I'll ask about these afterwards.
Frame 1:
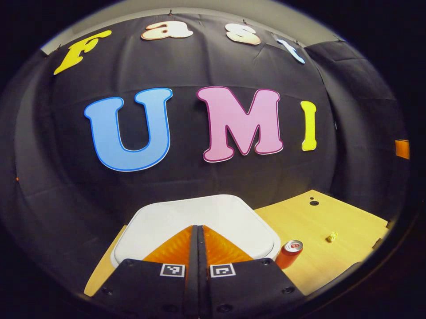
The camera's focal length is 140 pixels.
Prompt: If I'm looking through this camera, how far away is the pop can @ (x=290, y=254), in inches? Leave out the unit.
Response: 10

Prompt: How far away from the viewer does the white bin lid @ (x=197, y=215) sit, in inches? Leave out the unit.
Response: 9

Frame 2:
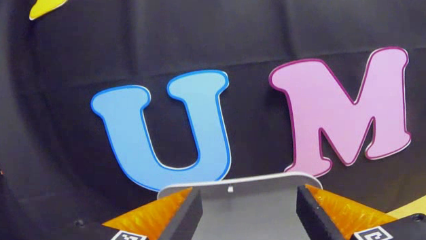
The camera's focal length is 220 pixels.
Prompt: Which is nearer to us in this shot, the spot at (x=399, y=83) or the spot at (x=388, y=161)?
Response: spot at (x=399, y=83)

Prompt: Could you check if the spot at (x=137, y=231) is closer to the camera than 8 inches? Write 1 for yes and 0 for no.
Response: 1

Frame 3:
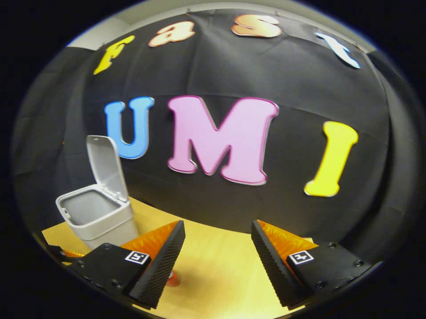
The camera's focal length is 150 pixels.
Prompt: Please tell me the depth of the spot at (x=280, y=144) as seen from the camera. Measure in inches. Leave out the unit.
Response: 16

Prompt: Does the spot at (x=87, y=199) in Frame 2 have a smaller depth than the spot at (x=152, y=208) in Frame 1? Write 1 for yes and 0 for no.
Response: 0

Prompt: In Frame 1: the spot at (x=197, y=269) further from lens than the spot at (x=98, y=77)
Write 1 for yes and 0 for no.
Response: 0

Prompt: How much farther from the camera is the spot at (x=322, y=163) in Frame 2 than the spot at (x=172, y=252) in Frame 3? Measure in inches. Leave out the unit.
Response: 14

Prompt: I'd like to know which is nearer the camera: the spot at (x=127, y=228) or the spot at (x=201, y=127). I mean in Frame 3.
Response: spot at (x=127, y=228)

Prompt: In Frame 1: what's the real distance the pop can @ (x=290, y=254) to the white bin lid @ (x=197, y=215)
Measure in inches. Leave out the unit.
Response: 11

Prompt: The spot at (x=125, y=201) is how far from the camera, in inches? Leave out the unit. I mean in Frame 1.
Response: 18

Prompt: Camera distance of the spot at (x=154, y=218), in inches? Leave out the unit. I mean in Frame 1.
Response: 8

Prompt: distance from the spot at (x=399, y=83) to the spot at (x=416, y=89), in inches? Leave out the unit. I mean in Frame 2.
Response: 3

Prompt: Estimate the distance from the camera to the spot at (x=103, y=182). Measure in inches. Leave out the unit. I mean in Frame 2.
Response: 21

